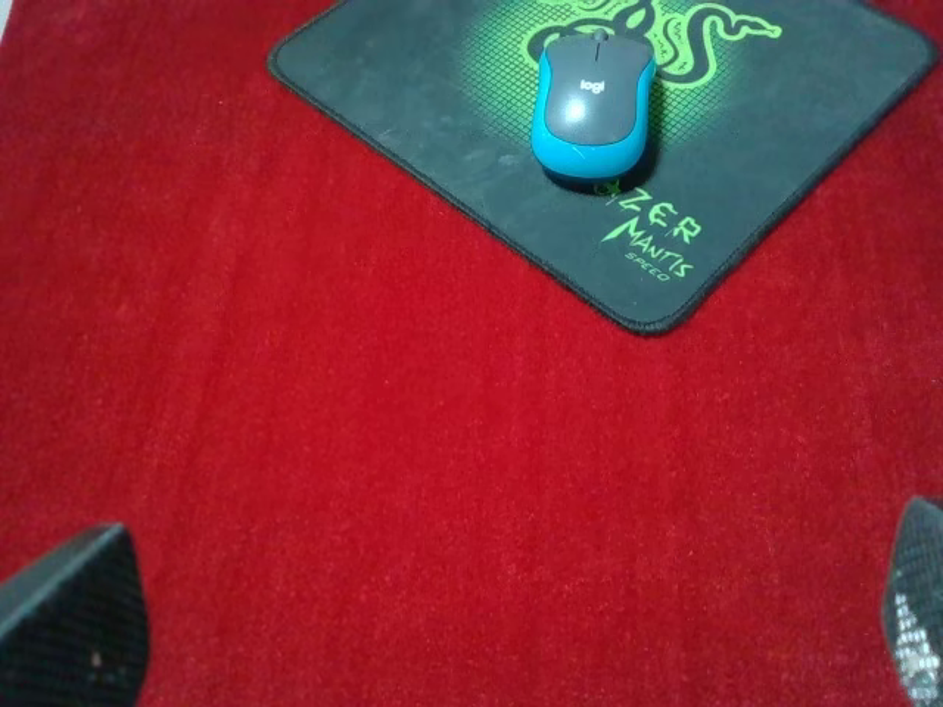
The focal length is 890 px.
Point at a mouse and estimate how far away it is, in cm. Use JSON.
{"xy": [597, 77], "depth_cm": 42.3}
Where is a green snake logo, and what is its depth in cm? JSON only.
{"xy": [682, 40], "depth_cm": 48.4}
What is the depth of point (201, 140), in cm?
46.5
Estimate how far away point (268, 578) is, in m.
0.349
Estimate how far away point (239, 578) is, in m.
0.346
